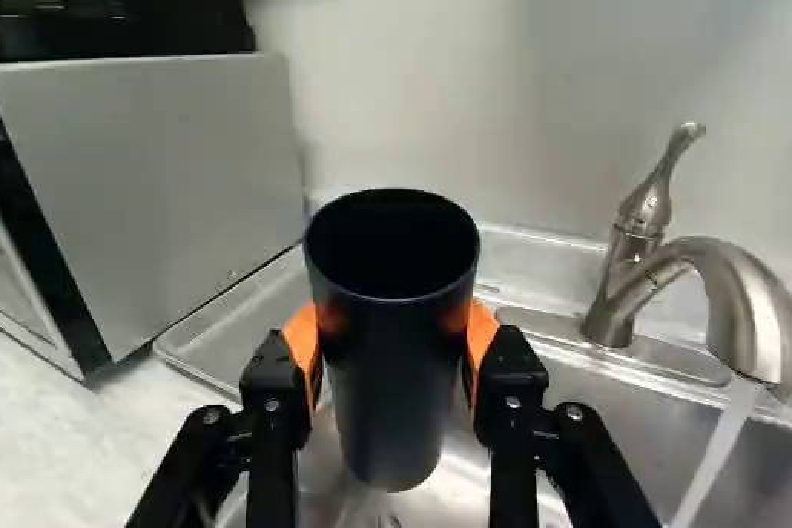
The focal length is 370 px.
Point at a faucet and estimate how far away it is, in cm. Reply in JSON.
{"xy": [759, 333], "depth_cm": 20.4}
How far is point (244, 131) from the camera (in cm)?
48.7
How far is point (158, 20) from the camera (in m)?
0.39
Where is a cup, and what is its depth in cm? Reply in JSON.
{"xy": [393, 255], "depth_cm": 19.8}
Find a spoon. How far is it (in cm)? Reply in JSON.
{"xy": [390, 525], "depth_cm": 46.0}
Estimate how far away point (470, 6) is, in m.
0.46
